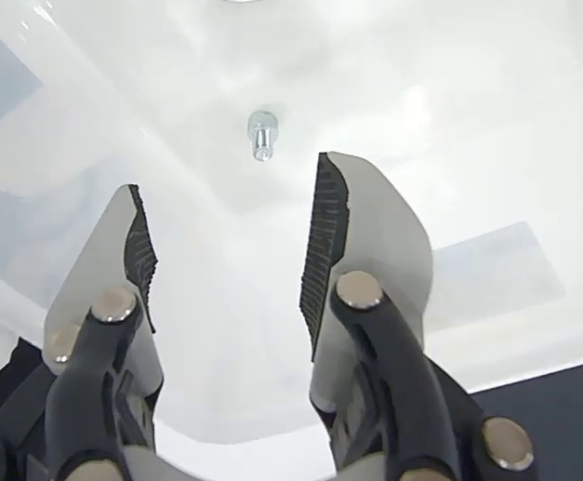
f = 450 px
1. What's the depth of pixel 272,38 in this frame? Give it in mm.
About 153 millimeters
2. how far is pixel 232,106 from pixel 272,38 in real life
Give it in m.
About 0.032 meters
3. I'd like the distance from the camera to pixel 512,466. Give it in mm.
About 71 millimeters
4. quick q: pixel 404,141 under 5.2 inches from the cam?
No
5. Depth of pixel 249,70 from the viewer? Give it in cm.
About 16.1 centimeters
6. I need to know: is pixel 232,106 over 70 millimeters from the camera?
Yes
